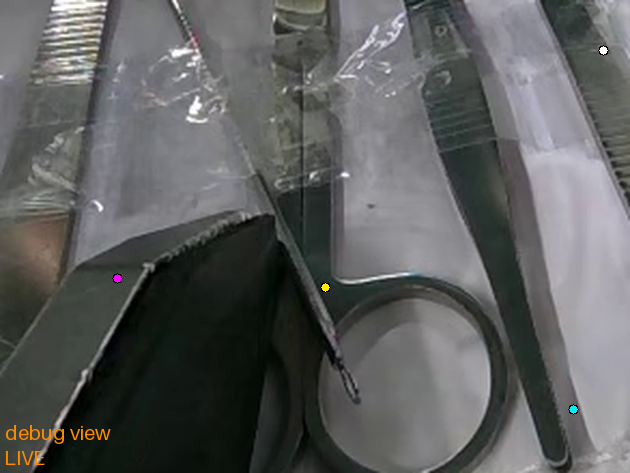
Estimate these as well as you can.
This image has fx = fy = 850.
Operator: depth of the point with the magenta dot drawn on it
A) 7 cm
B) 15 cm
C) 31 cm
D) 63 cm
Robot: A
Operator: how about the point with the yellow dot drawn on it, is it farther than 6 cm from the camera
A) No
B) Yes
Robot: B
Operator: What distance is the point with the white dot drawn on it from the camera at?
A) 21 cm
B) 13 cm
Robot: B
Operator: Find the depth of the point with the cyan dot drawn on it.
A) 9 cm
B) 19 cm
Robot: A
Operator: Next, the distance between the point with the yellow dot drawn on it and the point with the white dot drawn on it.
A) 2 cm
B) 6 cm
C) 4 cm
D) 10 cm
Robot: B
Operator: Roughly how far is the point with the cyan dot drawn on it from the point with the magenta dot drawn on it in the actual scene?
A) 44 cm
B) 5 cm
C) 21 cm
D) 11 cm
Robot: B
